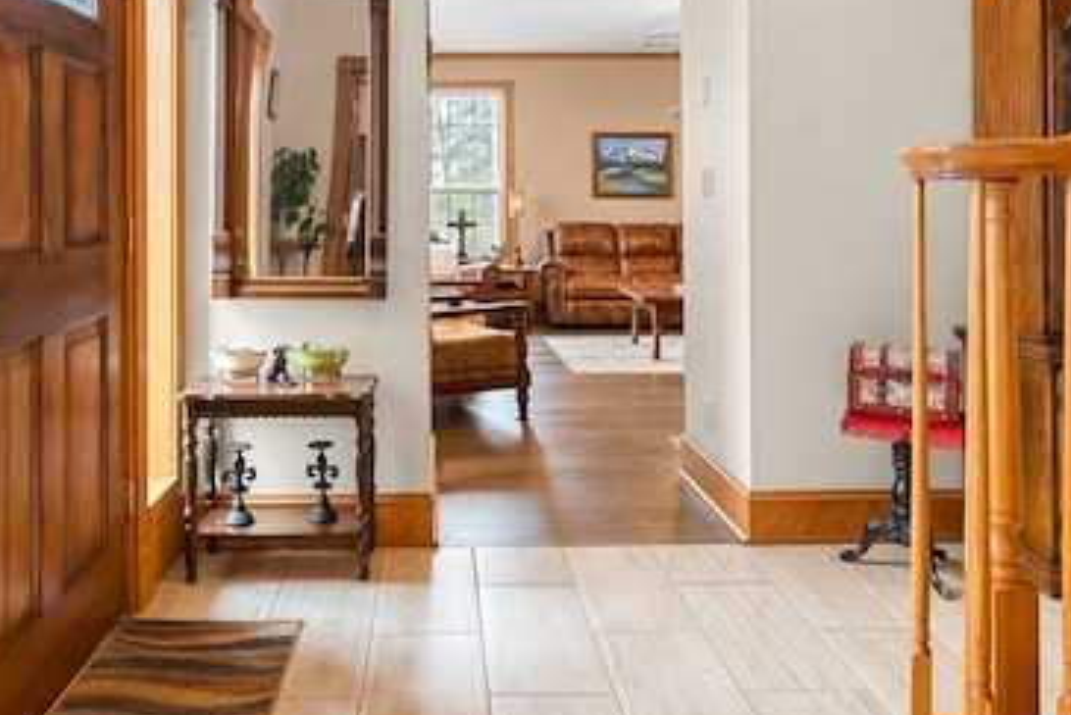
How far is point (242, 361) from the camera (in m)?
3.262
